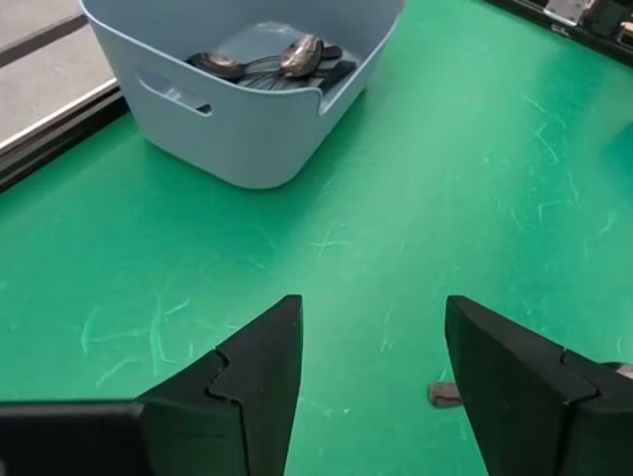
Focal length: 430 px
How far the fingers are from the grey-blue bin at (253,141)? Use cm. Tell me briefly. approx 22.5 centimetres
